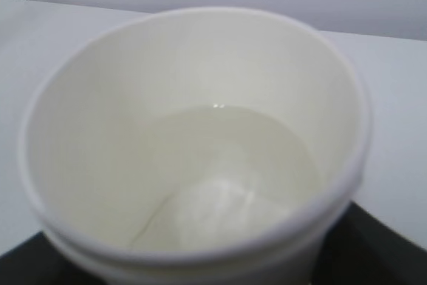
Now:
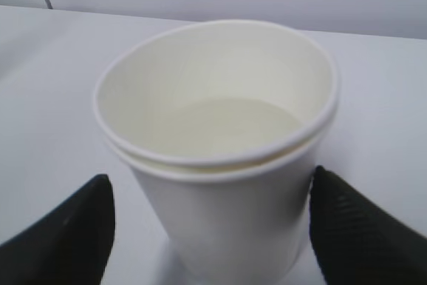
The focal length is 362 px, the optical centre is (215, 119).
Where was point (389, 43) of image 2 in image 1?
[392, 44]
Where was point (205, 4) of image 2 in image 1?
out of view
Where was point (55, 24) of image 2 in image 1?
[27, 16]
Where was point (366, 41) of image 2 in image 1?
[366, 41]
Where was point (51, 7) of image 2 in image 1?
out of view
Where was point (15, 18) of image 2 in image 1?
out of view
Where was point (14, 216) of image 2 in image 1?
out of view
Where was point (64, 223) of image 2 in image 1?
on the gripper
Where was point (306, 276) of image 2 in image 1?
out of view
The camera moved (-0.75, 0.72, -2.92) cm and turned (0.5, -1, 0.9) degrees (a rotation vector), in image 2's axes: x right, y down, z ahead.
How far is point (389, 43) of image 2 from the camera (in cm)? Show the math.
Same point in image 1: (392, 44)
Lens distortion: small
With the camera's turn undone = (392, 44) rotated by (-0.5, 1, -0.9) degrees = (398, 44)
Shift in x = 398 - 389 = 9 px, too small to triangulate
Depth by eye ≈ 27.7 cm
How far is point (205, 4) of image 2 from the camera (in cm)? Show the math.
Same point in image 1: out of view, so can't triangulate
Depth by eye ≈ 35.0 cm
